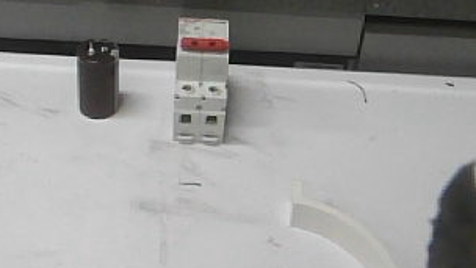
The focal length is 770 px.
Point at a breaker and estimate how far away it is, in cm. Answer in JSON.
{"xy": [199, 94], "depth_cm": 51.2}
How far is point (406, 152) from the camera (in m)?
0.535
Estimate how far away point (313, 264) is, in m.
0.455
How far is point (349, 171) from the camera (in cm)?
51.9
